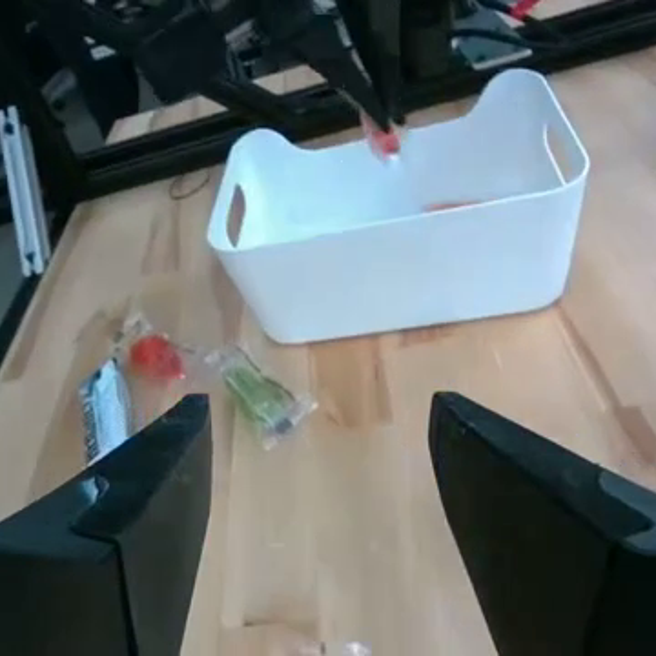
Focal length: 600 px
If we only count the gripper's forward direction, how far is the red gummy candy near (157, 361) from the fingertips, in inches? Digits only.
Answer:
9.8
The red gummy candy near (157, 361), relative to the gripper: left side or right side?
Answer:
left
